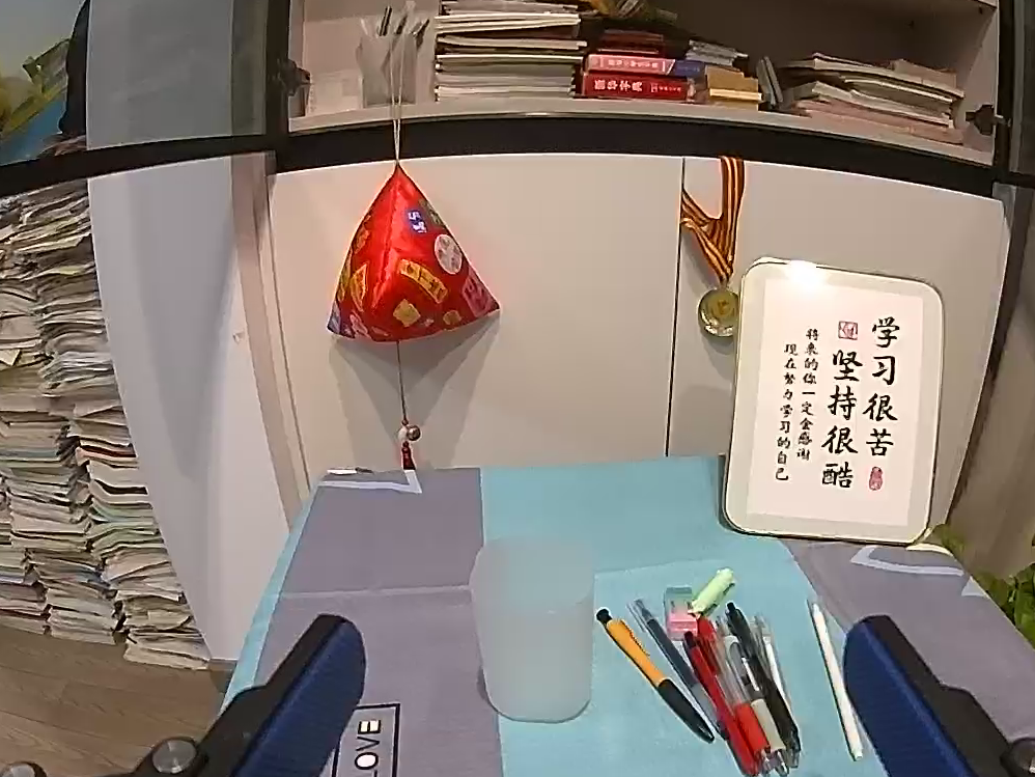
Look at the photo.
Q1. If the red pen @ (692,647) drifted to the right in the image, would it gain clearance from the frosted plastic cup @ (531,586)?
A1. yes

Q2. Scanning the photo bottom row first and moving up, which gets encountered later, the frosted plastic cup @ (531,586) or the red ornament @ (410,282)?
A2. the red ornament

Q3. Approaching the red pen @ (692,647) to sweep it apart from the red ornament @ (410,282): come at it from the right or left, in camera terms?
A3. left

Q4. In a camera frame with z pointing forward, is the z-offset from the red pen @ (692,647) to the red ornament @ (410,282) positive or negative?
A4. positive

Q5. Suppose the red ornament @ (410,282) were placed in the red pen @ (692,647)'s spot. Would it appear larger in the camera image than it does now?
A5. yes

